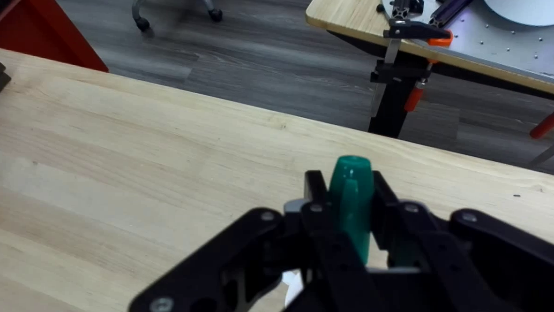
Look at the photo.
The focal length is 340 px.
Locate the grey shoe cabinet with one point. No grey shoe cabinet visible.
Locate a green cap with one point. (353, 172)
